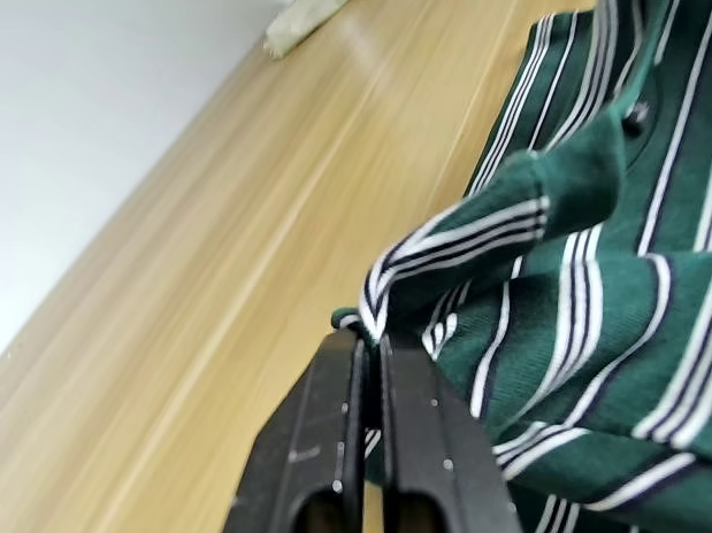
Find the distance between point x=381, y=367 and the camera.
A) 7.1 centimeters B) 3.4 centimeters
A
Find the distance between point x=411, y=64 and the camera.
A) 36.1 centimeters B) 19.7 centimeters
A
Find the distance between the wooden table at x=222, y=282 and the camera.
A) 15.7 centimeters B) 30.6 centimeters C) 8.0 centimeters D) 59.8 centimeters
B
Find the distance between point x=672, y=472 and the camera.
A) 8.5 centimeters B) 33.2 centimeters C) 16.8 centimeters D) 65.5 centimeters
A
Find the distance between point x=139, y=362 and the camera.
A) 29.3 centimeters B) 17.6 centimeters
A
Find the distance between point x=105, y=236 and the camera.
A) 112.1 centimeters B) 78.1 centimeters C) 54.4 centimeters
C
